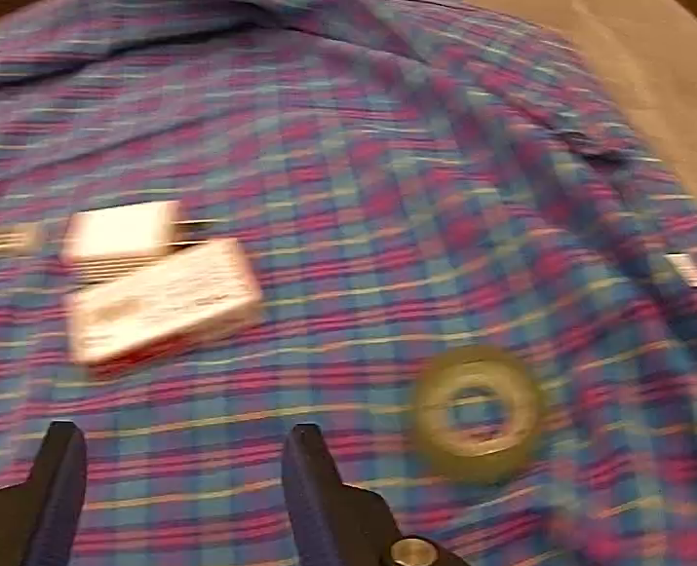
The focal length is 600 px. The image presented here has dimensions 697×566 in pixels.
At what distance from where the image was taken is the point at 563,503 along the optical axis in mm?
156

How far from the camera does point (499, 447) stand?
184 millimetres

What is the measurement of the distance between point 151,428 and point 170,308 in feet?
0.151

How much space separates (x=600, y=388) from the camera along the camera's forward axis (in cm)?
18.8

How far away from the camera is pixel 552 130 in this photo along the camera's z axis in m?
0.275

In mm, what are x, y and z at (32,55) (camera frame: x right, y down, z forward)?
(-216, -166, 361)

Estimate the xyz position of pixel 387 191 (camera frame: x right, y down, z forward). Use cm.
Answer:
(1.8, -3.9, 25.7)

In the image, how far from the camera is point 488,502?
6.59 inches

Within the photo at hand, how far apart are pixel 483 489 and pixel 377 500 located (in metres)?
0.098

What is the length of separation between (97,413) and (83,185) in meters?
0.148

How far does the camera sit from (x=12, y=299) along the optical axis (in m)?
0.239

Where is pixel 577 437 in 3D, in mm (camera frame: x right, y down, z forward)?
(78, 49, 184)

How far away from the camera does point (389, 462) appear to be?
0.189 m

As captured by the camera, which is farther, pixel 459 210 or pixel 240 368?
pixel 459 210

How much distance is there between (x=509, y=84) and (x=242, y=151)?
14.2 centimetres

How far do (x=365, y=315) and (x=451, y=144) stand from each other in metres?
0.108

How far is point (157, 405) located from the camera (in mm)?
202

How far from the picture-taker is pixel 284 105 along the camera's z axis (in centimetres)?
30.9

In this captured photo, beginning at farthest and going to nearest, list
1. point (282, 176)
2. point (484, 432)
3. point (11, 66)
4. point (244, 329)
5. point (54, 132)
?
1. point (11, 66)
2. point (54, 132)
3. point (282, 176)
4. point (244, 329)
5. point (484, 432)

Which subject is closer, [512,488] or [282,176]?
[512,488]

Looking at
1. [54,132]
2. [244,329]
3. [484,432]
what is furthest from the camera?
[54,132]

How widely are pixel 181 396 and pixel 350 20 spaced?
243mm
